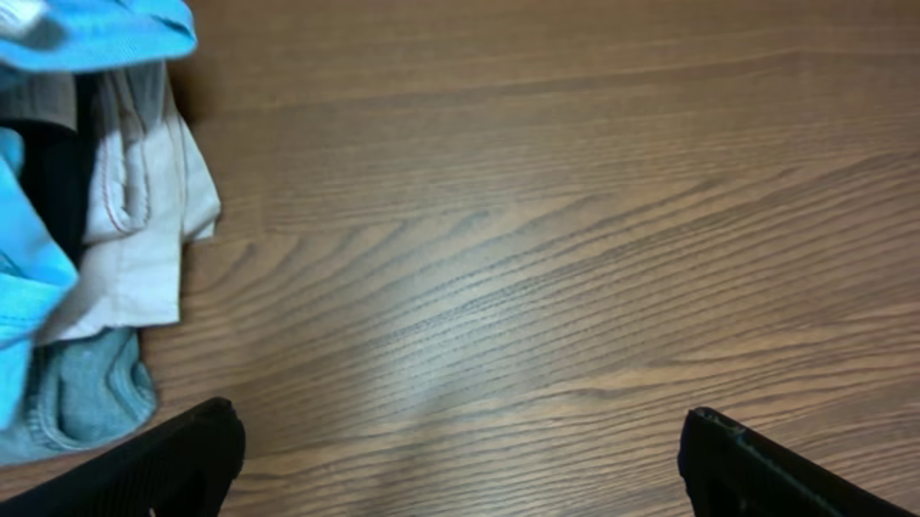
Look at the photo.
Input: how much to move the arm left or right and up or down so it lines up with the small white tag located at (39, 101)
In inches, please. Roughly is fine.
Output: Go 7 inches to the left and 2 inches up.
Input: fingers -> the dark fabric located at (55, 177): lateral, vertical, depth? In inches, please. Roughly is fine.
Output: 7 inches to the left, 1 inch up and 5 inches forward in the hand's frame.
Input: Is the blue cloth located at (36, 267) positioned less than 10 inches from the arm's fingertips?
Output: yes
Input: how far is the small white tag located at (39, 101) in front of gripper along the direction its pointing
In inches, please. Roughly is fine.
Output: Around 5 inches to go.
